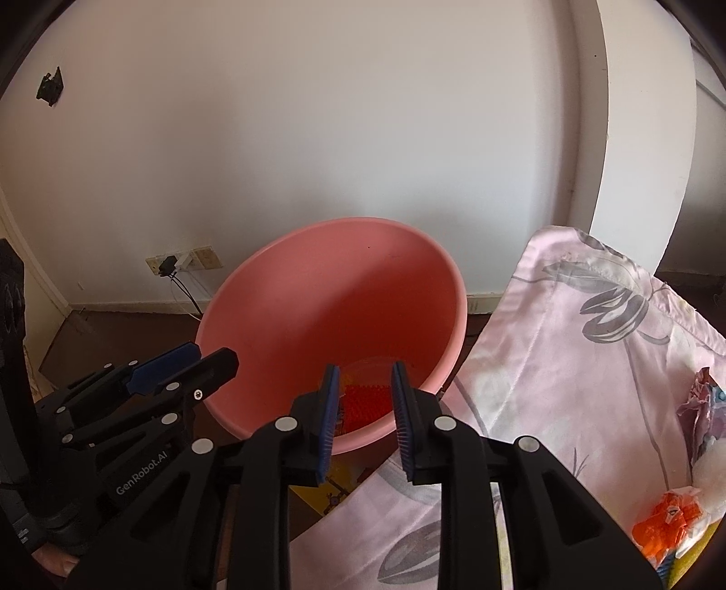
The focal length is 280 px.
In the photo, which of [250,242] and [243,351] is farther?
[250,242]

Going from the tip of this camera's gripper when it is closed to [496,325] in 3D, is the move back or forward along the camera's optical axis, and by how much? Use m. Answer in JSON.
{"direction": "forward", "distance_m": 0.065}

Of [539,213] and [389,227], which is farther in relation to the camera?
[539,213]

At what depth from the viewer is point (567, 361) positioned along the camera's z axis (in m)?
0.16

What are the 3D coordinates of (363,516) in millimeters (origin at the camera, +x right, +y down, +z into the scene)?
(-1, 122, 122)

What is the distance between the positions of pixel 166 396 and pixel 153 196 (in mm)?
889

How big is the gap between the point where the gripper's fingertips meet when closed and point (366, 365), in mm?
263

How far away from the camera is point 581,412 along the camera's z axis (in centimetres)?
13.5

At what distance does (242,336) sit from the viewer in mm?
265

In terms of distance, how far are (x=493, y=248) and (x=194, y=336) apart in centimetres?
112.0

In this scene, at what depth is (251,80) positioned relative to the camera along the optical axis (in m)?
0.40

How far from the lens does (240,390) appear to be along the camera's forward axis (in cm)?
22.7

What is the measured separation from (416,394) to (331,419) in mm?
32

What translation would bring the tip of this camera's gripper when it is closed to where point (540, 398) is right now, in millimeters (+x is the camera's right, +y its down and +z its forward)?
(115, 29, 22)

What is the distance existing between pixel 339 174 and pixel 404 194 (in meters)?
0.15

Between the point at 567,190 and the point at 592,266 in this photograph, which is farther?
the point at 567,190

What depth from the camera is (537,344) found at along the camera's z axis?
6.90 inches

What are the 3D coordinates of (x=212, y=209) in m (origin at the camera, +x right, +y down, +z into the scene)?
(-0.431, -0.251, 0.672)

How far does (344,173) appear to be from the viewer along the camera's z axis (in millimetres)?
555

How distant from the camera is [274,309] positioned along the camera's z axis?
302 millimetres

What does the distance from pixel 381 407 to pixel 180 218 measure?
806 mm

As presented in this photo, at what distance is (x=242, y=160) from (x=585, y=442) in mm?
739

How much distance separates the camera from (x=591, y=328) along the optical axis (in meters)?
0.17

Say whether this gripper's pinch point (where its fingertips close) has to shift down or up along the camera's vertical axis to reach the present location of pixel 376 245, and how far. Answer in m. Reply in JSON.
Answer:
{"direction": "up", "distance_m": 0.091}

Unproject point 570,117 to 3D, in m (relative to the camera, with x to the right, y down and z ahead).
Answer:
(0.397, -0.352, 0.342)

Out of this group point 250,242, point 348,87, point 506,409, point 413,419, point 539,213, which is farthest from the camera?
point 250,242

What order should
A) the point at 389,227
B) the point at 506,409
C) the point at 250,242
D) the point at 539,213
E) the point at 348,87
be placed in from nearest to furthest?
the point at 506,409 < the point at 389,227 < the point at 348,87 < the point at 539,213 < the point at 250,242
